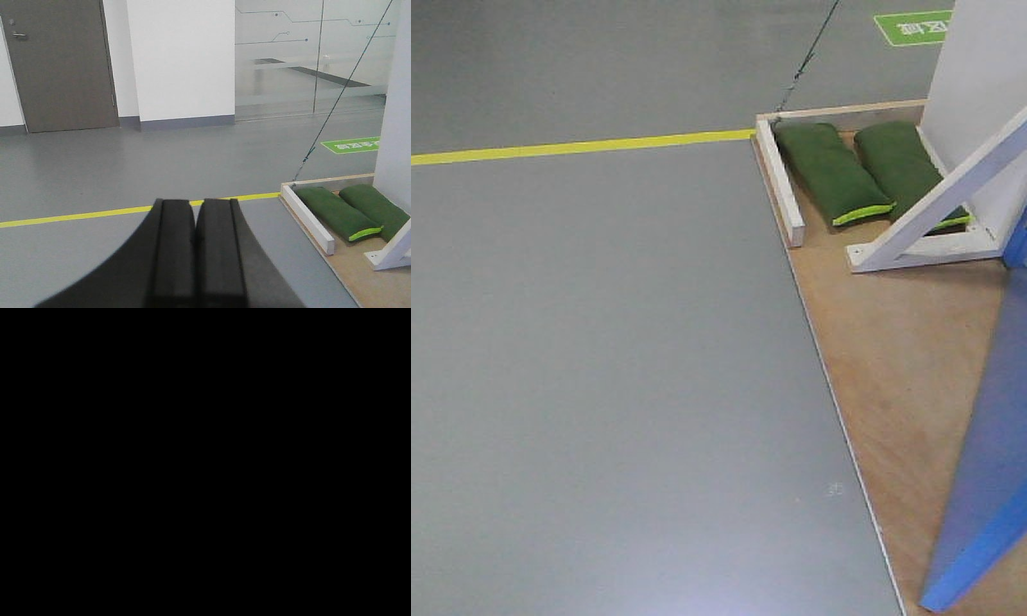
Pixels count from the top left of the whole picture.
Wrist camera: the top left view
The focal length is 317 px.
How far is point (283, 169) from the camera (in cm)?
221.9
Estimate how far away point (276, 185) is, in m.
2.00
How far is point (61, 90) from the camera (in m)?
3.15
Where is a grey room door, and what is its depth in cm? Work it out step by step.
Location: (61, 64)
Opposite edges: (13, 69), (109, 56)
Apparent size = √((109 - 13)² + (69 - 56)²) = 97 px
Actual size ≈ 90.3 cm
Depth = focal length × actual size / apparent size = 317 × 90.3 / 97 = 295.1 cm
